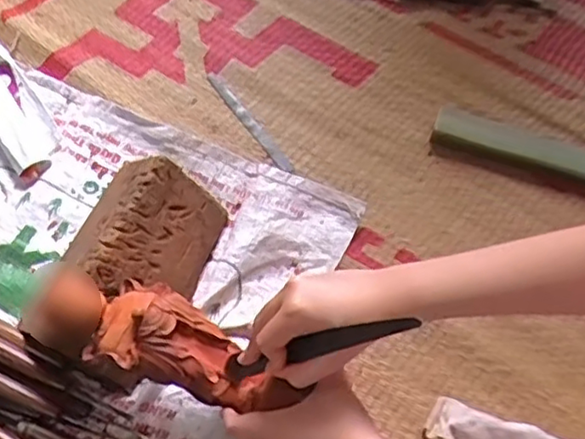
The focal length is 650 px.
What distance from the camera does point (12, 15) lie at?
78.1 centimetres

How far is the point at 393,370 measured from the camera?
64.4cm

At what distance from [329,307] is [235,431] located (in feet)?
0.463

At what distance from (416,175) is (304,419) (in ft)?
1.089

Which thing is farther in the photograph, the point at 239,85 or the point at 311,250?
the point at 239,85

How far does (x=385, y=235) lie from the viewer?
70.8 centimetres

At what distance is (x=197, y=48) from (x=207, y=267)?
282mm

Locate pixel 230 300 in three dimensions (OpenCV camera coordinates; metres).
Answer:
(-0.062, 0.082, 0.656)

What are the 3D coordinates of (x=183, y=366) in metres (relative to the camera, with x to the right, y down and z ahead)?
(-0.090, 0.120, 0.532)

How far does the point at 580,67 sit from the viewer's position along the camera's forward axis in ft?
2.882

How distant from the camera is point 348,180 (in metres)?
0.729

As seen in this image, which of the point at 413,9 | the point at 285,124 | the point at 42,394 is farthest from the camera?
the point at 413,9

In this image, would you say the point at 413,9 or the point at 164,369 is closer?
the point at 164,369

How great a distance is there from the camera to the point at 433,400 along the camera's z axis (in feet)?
2.078

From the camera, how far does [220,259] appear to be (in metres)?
0.668

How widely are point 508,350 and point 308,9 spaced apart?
46.6 centimetres

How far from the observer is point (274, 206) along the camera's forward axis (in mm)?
688

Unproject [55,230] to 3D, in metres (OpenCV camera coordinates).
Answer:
(-0.248, 0.011, 0.672)

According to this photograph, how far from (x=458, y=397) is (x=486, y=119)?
12.97 inches

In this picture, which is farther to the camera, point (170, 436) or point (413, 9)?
point (413, 9)

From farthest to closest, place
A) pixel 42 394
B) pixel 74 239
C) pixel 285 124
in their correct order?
pixel 285 124, pixel 74 239, pixel 42 394

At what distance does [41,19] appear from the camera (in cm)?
79.0

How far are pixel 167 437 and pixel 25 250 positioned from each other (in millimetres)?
242
